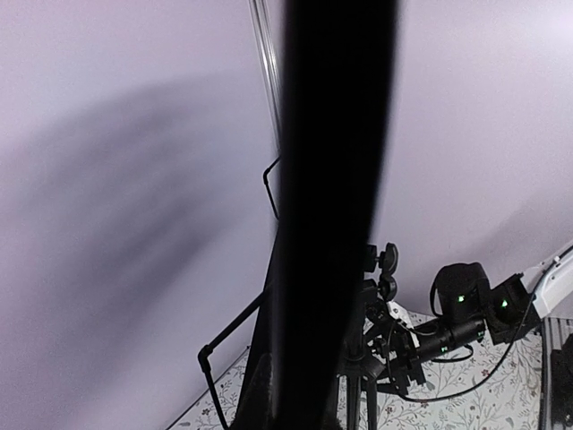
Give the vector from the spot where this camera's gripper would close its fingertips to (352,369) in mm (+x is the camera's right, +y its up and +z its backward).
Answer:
(74, -121, -204)

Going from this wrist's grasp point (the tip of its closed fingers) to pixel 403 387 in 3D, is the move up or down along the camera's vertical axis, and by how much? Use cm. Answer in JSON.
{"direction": "down", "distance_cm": 18.6}

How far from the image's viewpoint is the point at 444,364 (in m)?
0.567

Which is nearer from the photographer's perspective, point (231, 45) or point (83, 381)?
point (83, 381)

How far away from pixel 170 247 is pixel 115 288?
13.2 centimetres

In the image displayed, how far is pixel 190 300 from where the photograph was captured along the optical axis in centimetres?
59.1

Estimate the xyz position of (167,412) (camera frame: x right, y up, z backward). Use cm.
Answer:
(-25.6, -44.5, -54.0)

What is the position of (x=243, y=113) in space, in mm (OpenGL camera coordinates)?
(-93, 222, -667)

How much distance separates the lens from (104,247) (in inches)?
16.99

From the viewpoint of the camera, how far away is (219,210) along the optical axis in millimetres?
641

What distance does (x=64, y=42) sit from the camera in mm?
326

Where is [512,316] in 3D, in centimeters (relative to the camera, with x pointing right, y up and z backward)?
(30.9, -14.3, -31.6)

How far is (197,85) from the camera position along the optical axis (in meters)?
0.551

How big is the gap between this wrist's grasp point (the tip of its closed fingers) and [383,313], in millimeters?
305

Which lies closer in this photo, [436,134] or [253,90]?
[436,134]

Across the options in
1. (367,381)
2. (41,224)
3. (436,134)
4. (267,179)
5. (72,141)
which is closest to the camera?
(367,381)

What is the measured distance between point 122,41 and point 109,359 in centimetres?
54.8

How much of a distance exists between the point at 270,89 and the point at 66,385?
779mm

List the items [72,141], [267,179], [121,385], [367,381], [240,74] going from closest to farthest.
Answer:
[367,381] < [72,141] < [121,385] < [240,74] < [267,179]

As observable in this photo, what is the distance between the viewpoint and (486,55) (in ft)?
1.483

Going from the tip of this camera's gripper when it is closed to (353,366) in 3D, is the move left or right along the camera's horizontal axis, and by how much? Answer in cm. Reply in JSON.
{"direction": "right", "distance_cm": 7.5}

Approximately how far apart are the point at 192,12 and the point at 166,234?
442 millimetres

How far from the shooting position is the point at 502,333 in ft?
1.028

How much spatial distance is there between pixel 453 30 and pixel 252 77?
1.516 ft

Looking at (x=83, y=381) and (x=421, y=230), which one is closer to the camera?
(x=83, y=381)

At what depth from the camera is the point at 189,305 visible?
58.9 cm

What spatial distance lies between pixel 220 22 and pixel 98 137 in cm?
37.2
